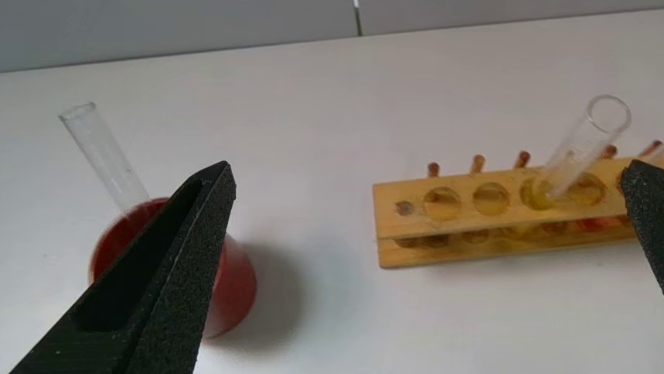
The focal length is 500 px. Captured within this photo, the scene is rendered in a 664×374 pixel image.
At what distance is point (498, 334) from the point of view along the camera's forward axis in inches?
13.81

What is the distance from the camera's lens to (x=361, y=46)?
18.41 inches

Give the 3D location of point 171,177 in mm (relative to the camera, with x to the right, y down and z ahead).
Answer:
(-134, -8, 441)

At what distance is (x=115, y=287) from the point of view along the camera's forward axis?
0.085m

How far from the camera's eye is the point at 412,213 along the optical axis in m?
0.306

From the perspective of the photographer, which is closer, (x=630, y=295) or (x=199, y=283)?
(x=199, y=283)

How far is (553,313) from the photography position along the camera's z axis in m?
0.351

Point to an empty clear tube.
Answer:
[103, 153]

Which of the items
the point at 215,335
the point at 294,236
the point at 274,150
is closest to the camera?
the point at 215,335

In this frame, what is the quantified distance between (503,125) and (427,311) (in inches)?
6.77

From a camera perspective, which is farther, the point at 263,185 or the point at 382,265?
the point at 263,185

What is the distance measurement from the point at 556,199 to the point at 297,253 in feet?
0.666

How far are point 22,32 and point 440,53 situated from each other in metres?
0.366

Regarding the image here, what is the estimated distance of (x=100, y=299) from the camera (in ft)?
0.272

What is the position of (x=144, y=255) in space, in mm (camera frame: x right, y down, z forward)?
(-32, 12, 91)

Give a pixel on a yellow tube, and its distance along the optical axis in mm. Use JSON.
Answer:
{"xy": [585, 142], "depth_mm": 216}

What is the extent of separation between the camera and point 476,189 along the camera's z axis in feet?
1.002

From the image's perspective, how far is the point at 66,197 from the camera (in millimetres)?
447

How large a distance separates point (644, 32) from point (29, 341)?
0.578 meters
